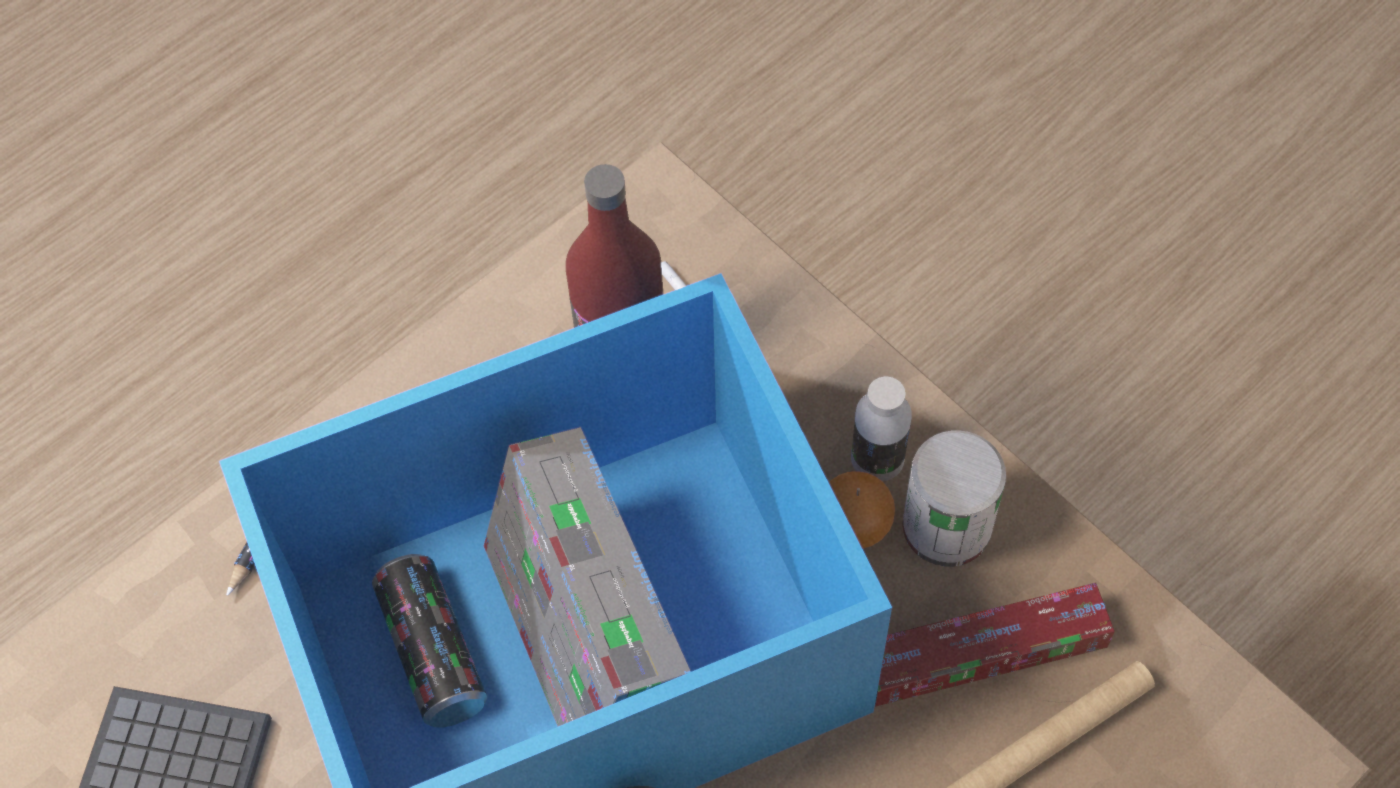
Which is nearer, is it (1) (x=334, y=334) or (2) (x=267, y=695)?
(2) (x=267, y=695)

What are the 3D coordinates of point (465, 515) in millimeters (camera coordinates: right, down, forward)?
(-196, 101, 1654)

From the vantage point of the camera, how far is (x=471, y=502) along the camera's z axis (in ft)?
5.38

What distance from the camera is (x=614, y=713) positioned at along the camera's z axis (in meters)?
1.35

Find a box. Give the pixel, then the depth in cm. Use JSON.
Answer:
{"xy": [576, 580], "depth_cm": 145.4}

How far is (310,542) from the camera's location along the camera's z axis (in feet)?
5.19

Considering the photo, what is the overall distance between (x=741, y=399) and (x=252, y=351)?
1431 millimetres

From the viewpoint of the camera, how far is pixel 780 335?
5.720 ft

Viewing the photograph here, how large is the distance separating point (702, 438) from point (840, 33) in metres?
1.52

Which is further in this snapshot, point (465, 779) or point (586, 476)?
point (586, 476)

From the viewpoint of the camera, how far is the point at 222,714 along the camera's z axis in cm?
157.2

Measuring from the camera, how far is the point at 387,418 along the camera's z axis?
1.47 metres

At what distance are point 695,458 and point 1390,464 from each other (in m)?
1.39

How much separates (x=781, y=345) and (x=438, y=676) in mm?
429

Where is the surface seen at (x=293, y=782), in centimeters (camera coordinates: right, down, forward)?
(-32.0, 30.6, 155.9)

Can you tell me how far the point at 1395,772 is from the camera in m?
2.50

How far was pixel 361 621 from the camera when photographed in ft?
5.31

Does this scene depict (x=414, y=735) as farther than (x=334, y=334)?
No
